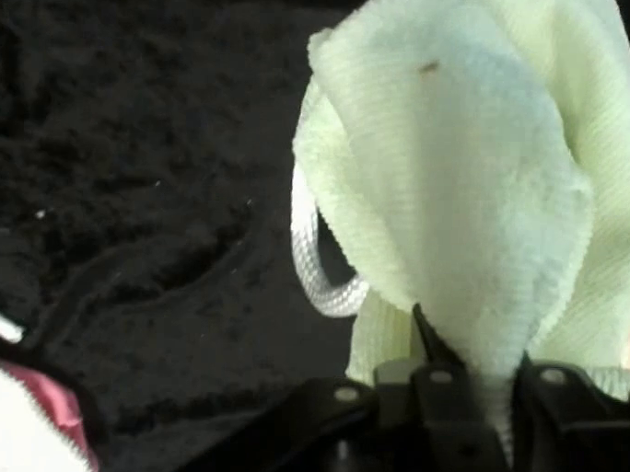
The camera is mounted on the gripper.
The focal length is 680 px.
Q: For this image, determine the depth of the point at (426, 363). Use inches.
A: Somewhere near 5.3 inches.
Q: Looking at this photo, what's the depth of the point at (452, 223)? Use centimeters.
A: 14.6 centimeters, roughly.
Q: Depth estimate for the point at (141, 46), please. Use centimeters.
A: Looks like 35.1 centimeters.
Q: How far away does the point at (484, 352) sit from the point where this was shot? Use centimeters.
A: 13.8 centimeters or so.
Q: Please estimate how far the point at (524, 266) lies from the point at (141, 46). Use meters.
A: About 0.270 meters apart.
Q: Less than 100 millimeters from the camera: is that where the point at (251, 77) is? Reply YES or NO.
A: NO.
